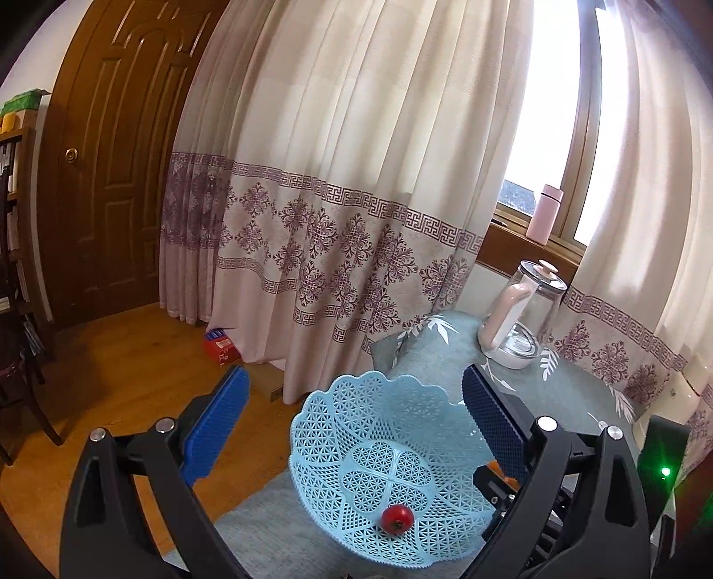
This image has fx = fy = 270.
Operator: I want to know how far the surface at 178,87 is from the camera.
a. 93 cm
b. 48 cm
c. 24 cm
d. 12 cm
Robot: a.
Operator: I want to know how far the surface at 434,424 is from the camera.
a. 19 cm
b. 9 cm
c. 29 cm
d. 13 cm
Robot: c.
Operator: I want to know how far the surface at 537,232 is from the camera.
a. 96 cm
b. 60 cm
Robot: b.
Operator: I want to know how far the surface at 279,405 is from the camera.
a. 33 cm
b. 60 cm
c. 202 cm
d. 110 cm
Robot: d.
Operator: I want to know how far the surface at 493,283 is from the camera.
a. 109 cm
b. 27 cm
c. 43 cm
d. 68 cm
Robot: d.
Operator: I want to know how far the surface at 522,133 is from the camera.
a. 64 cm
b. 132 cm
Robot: a.
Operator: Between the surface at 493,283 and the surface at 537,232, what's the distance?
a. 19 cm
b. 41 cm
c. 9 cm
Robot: a.
